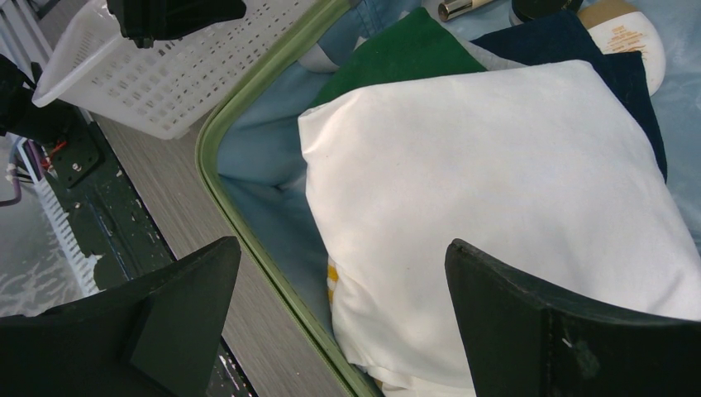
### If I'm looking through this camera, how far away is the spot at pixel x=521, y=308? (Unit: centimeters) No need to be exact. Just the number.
9

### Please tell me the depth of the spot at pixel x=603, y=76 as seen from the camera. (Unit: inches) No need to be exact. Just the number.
11

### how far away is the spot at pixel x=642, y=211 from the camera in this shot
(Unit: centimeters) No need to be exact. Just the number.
21

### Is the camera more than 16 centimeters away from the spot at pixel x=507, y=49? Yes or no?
Yes

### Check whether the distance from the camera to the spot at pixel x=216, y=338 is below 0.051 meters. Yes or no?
No

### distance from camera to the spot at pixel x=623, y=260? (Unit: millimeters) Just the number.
210

